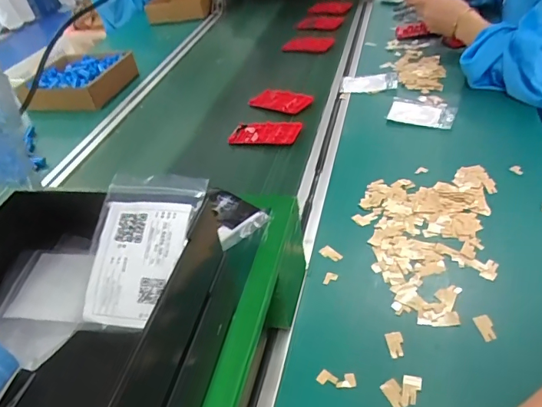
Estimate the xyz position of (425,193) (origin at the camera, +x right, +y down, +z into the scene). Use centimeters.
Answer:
(20.2, -1.4, 58.4)

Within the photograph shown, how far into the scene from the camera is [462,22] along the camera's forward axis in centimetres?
84.1

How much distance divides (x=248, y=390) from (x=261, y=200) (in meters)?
0.183

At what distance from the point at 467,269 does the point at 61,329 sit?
0.402 metres

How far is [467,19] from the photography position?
32.88 inches

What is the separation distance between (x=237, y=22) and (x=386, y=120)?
0.746 meters

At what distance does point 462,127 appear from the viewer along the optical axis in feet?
2.425

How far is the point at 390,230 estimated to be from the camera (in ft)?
1.796

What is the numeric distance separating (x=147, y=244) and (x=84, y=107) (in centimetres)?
77.5

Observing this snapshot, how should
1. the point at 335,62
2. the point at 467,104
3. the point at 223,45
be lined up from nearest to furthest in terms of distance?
the point at 467,104
the point at 335,62
the point at 223,45

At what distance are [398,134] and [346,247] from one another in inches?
11.89

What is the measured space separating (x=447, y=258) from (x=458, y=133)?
12.89 inches

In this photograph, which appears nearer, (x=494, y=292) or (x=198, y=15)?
(x=494, y=292)

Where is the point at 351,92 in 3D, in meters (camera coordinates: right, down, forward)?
(0.150, -0.207, 0.834)

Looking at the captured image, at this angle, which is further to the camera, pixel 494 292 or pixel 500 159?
pixel 500 159

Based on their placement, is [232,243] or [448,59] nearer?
[232,243]

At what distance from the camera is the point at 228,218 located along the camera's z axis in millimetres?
450

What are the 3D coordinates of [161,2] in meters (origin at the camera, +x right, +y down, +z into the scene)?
(-0.353, -0.649, 1.443)

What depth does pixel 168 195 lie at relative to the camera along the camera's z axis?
303mm

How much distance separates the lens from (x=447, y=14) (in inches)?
32.59

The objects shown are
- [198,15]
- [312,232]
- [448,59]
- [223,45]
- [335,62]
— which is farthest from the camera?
[198,15]

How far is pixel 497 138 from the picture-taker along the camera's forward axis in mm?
762

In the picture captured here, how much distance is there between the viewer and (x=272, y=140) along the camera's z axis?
739mm
